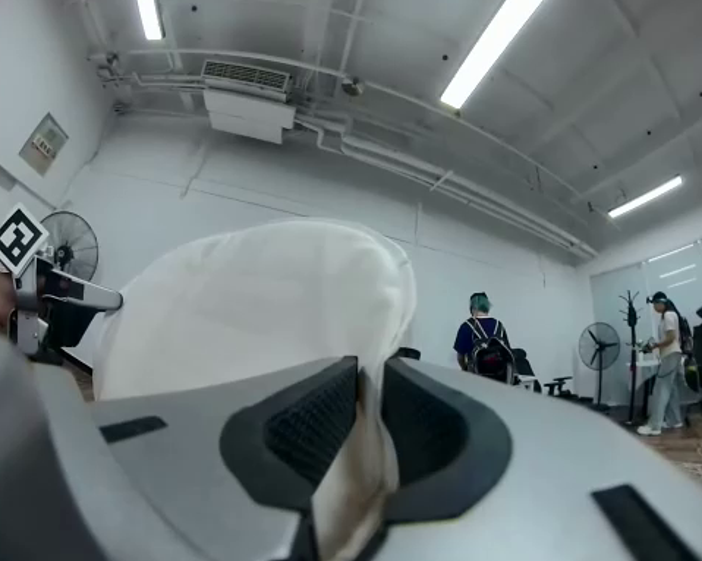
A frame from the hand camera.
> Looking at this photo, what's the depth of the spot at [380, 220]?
around 238.6 cm
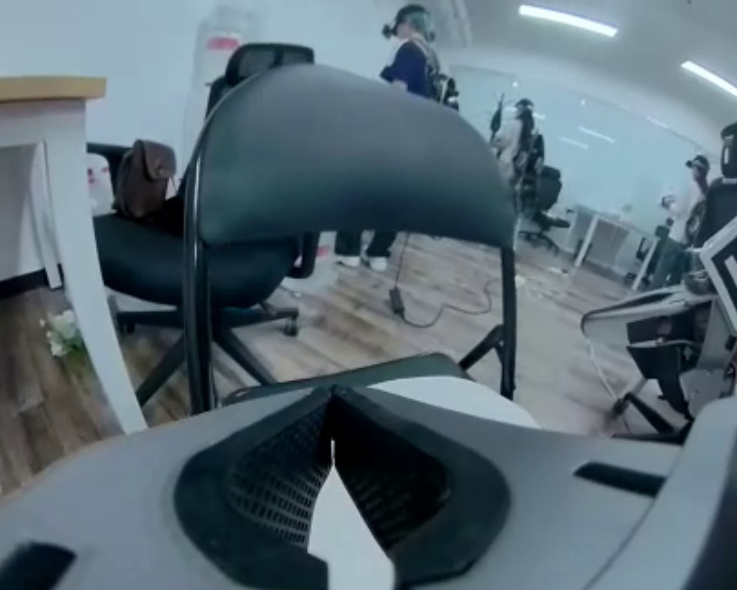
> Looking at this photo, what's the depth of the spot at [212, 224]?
around 18.5 cm
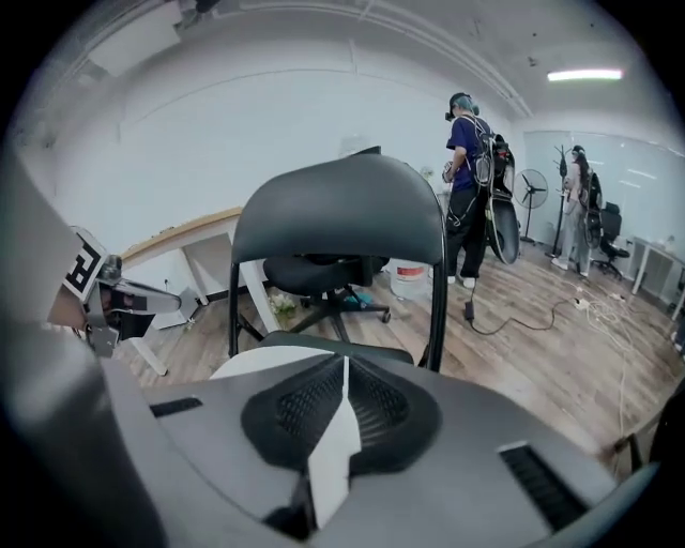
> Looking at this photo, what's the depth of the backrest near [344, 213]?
around 24.9 cm
